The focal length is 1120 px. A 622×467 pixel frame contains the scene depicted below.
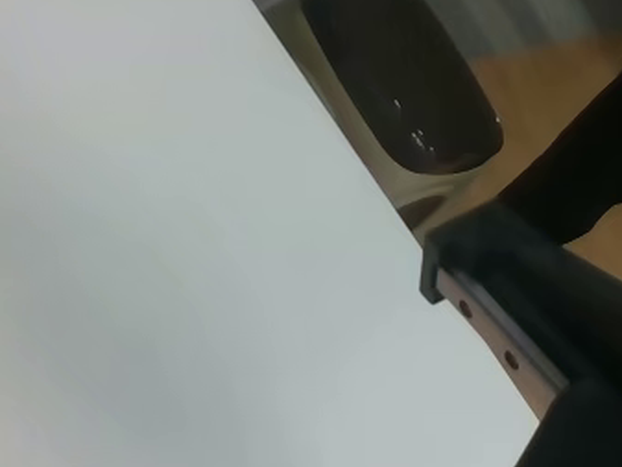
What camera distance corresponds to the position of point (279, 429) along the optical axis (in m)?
0.53

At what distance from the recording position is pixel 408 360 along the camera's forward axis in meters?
0.63

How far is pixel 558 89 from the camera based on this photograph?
278.5 cm

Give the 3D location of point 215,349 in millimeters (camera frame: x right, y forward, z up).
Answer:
(-45, 527, -55)

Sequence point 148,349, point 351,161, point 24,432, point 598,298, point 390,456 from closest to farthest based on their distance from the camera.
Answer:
point 598,298
point 24,432
point 148,349
point 390,456
point 351,161

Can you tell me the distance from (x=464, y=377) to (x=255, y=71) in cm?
22.5

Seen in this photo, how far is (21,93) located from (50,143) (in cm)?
2.8

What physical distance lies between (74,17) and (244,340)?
19.3cm

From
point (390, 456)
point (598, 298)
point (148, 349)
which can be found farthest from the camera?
point (390, 456)

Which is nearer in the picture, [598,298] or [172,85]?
[598,298]

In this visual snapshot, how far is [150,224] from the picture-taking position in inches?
21.49

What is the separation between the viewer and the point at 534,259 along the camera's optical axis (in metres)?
0.20

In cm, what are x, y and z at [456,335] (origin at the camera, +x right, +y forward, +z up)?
(9.0, 68.1, -6.2)

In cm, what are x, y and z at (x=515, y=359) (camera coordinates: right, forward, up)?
(3.8, 20.7, -2.3)

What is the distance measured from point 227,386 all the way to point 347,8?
3.169 ft

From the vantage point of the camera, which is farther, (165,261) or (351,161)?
(351,161)

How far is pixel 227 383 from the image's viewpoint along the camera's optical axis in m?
0.52

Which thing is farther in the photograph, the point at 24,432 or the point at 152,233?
the point at 152,233

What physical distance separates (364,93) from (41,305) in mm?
893

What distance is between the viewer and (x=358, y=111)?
4.257 feet

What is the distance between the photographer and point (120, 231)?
52.8 centimetres

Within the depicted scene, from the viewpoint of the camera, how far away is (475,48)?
257.0 centimetres

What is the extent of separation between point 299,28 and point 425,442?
0.82 m
